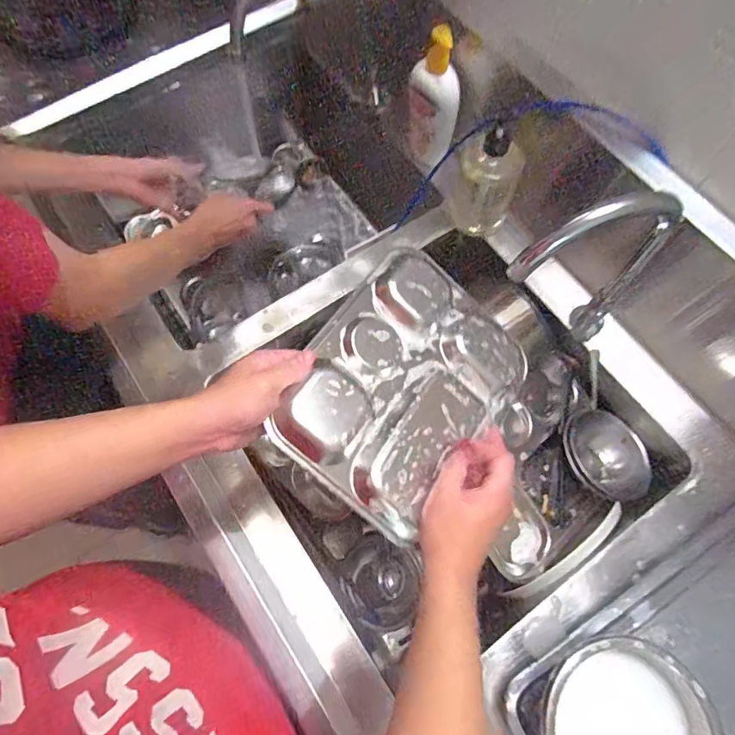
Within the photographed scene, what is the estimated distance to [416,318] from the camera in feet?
1.84

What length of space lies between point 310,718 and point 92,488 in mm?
355

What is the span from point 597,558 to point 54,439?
2.050 feet

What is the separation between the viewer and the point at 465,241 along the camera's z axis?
791 millimetres

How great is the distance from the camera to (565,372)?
0.78 metres

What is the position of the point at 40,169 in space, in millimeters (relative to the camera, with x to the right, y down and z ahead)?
(-442, -266, 660)

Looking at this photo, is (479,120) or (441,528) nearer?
(441,528)

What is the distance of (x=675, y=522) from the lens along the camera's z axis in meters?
0.63

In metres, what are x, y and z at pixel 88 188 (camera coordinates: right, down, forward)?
(-0.405, -0.260, 0.710)

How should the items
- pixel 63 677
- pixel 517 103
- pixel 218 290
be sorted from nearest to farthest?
pixel 63 677 → pixel 517 103 → pixel 218 290

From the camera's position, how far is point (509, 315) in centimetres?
80.8

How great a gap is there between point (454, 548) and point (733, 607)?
43.0 centimetres

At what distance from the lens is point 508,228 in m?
0.79

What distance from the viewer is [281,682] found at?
1.842 ft

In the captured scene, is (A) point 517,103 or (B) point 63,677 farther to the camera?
(A) point 517,103

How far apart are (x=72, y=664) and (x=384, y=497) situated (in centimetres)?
27.3

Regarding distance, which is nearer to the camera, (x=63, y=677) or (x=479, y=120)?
(x=63, y=677)

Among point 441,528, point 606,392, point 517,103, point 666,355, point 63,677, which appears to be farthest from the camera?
point 666,355

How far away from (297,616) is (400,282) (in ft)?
1.44

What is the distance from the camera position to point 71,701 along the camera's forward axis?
0.26m

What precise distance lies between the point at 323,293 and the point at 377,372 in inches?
10.23

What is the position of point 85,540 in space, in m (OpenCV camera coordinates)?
(-0.344, 0.212, 0.598)

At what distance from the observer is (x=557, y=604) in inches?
24.07
